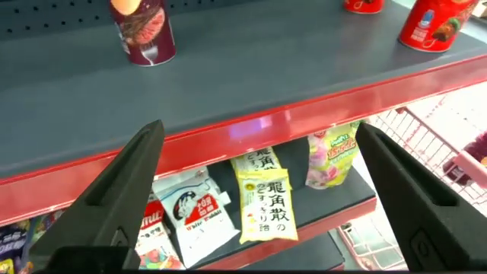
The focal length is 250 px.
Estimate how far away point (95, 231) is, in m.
0.070
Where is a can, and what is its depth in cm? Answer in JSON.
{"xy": [141, 18], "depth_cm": 28.4}
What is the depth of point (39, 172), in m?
0.219
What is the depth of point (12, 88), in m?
0.305
